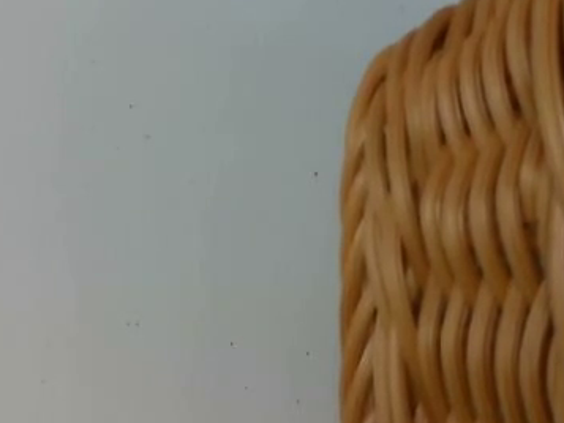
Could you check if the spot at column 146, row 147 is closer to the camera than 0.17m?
No
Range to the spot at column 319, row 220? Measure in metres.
0.318
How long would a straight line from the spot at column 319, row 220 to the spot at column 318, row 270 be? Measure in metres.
0.017
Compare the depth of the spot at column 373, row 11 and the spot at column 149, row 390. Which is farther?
spot at column 373, row 11
